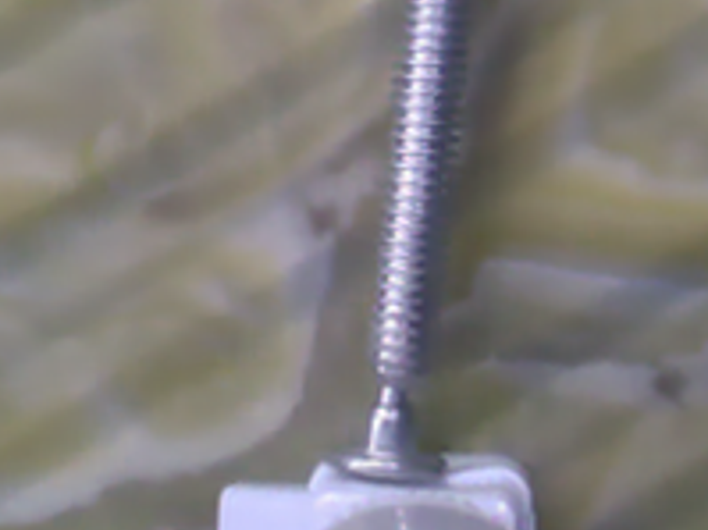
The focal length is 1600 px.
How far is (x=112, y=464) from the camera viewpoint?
35.0 cm

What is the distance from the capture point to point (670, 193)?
339 mm

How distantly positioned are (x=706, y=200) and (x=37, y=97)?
14.6 cm

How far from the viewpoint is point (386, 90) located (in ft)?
1.128

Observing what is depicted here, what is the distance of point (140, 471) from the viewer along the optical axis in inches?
13.78

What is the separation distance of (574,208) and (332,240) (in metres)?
0.052

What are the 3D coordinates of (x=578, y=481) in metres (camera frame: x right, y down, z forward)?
(0.048, 0.046, 0.342)

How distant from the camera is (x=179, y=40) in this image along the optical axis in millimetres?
347

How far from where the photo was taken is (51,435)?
1.153 ft

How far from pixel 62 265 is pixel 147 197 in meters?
0.023

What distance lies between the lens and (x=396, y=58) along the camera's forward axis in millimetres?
343

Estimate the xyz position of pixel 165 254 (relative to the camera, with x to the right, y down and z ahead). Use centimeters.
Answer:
(-4.0, -0.2, 34.9)

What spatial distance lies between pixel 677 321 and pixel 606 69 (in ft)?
0.184

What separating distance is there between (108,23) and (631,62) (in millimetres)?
113

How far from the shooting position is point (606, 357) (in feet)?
1.119

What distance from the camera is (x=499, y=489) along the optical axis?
0.315 metres

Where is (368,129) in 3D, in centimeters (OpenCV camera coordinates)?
(0.3, -2.9, 34.4)

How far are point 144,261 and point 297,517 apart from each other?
67mm
